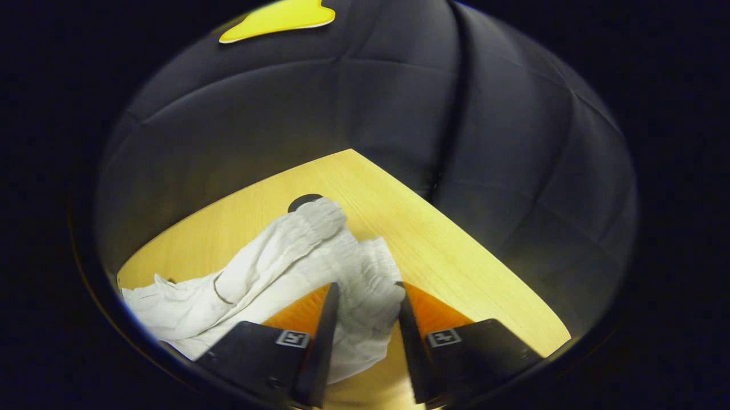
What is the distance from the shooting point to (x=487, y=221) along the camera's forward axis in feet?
1.37

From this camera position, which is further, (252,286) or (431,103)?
(431,103)

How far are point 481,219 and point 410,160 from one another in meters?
0.27

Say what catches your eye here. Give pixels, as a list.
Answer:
- waist (370,285)

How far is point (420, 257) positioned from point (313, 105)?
0.29 meters

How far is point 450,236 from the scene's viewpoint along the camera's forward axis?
0.18m

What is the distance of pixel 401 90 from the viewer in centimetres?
29.2

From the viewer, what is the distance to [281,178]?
29.2cm

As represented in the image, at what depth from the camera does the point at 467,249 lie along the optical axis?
168mm

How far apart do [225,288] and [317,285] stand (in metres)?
0.10

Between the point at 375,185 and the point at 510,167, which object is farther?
the point at 510,167

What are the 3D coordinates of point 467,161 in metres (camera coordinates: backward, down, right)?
(-0.393, -0.137, 0.254)

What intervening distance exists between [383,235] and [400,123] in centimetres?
30.5

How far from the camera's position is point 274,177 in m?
0.30

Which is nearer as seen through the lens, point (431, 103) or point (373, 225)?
point (373, 225)

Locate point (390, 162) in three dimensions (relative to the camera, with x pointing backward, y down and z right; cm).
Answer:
(-42.5, -13.1, 6.0)

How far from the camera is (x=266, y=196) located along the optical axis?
0.25 m

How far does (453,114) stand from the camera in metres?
0.36
